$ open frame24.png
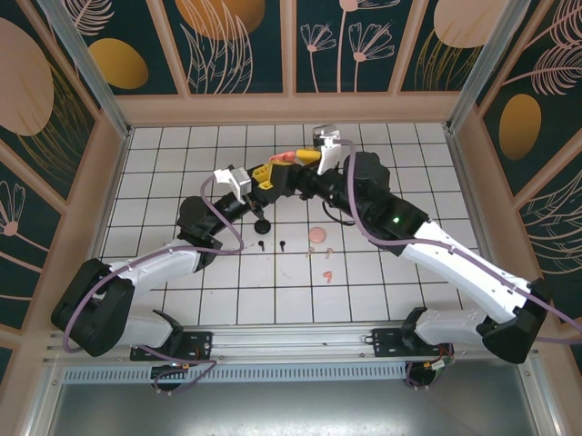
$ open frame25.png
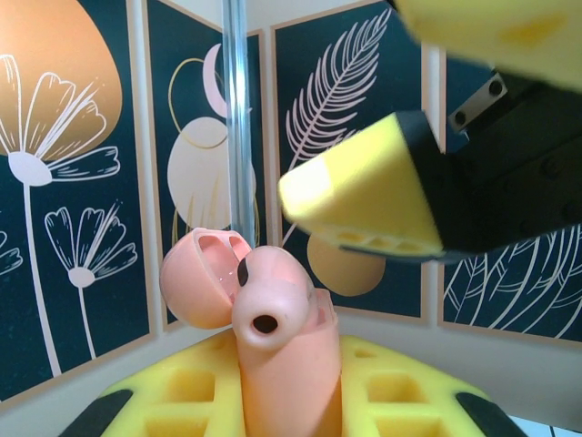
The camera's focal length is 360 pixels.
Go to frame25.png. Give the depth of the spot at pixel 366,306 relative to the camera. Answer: The scene depth at the spot at pixel 366,306 is 75.6 cm.
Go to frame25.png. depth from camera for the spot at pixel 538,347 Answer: The range from the camera to the spot at pixel 538,347 is 60.8 cm.
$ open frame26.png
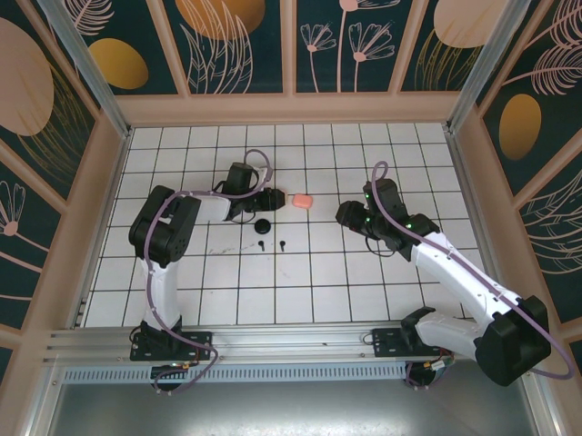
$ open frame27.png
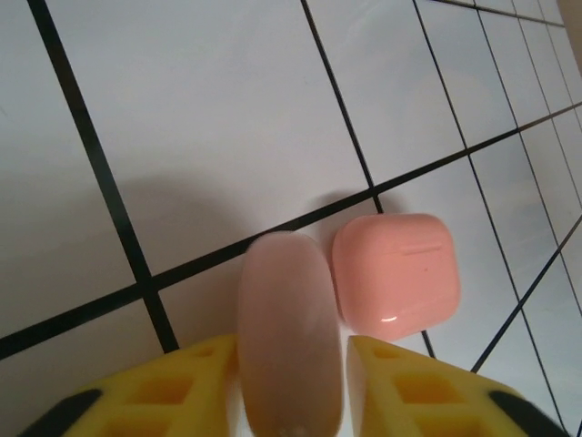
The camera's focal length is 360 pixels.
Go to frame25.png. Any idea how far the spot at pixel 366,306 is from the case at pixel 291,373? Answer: The spot at pixel 366,306 and the case at pixel 291,373 are 72.8 cm apart.
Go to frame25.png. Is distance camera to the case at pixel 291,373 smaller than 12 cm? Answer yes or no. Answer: Yes
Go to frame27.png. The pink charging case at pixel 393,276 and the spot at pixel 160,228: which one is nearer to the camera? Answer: Of the two, the pink charging case at pixel 393,276 and the spot at pixel 160,228, the one nearest the camera is the spot at pixel 160,228.
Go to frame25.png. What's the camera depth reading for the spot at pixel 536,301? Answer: The camera sees the spot at pixel 536,301 at a depth of 60.4 cm.
